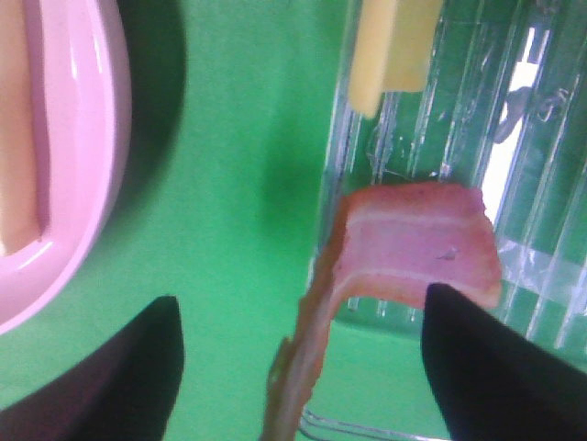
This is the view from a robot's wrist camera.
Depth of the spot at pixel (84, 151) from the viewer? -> Around 166 mm
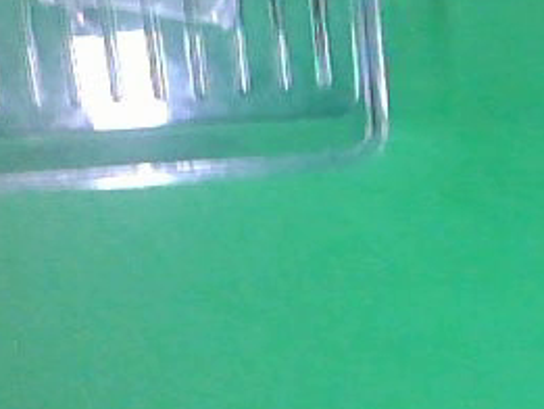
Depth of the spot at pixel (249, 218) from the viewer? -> Around 291 mm
